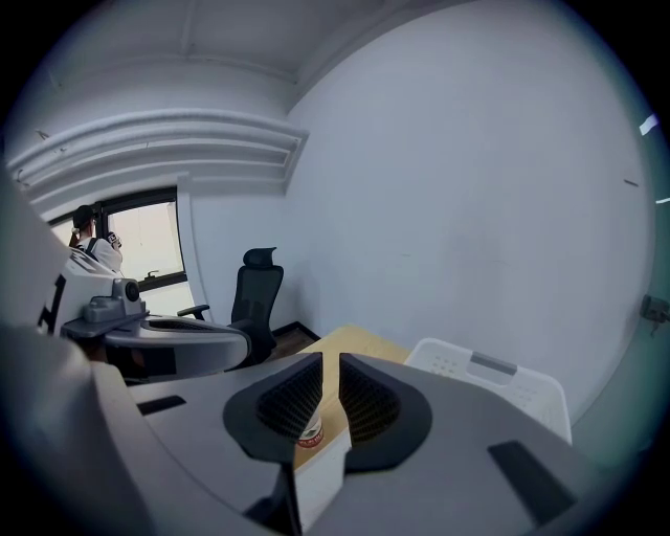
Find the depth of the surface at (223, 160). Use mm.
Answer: 1058mm
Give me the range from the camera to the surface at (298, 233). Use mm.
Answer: 1426mm
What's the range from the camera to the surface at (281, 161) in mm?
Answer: 1380mm
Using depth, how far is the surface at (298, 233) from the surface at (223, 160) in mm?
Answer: 969mm
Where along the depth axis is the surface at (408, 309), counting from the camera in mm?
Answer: 783mm
